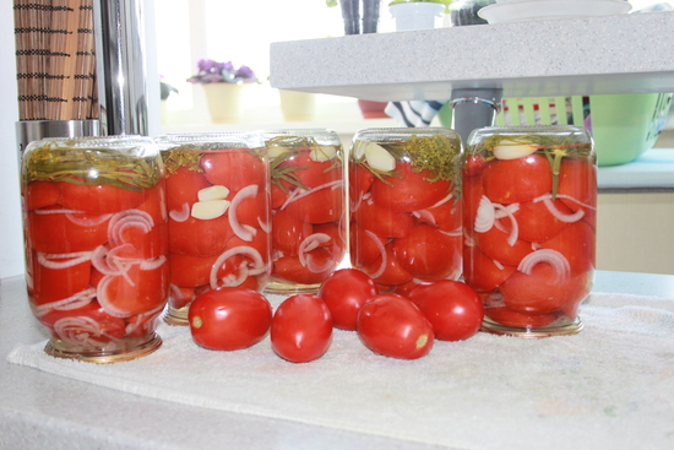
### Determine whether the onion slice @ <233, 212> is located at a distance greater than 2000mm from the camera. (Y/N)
N

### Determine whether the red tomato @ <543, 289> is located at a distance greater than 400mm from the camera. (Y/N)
Y

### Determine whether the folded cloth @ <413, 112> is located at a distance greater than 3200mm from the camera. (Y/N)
N

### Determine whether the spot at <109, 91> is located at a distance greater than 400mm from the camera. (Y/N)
Y

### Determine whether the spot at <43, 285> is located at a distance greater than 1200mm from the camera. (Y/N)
N

